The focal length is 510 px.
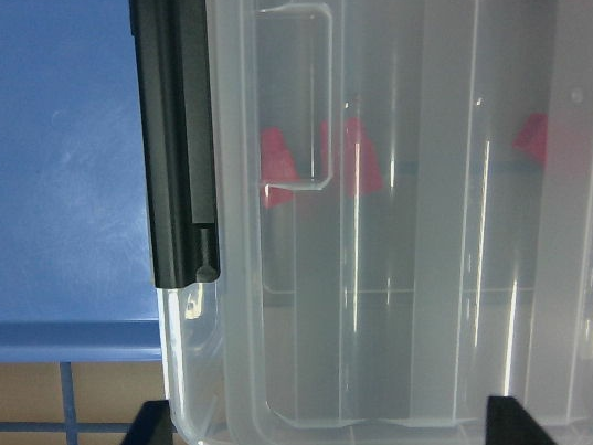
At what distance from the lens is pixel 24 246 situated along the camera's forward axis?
424 mm

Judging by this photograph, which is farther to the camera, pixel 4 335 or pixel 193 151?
pixel 4 335

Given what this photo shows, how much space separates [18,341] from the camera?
1.398 feet

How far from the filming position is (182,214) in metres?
0.239

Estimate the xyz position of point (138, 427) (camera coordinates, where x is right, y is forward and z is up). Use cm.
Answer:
(-3.9, 12.7, -5.1)

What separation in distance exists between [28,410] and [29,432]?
23 mm

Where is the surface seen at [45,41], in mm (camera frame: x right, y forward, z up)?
(-194, 391, 140)

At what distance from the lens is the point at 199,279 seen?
0.250 meters

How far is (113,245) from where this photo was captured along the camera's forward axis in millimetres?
425

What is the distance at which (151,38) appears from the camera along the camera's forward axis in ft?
0.723

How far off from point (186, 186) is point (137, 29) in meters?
0.071

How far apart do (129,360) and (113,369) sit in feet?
0.125

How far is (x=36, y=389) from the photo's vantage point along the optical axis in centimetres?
45.4

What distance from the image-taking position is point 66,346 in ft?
1.390

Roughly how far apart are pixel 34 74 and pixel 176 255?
0.253m

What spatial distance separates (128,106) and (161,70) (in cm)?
19.6

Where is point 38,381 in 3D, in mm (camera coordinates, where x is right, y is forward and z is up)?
(-231, 452, -142)

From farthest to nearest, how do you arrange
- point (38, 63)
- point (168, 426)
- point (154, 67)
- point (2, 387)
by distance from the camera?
point (2, 387) → point (38, 63) → point (154, 67) → point (168, 426)

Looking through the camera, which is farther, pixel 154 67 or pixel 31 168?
pixel 31 168

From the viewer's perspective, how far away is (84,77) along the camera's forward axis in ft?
1.304

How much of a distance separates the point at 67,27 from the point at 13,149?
107 millimetres

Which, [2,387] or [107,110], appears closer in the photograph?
[107,110]

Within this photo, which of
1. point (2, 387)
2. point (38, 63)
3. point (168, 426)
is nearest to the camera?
point (168, 426)
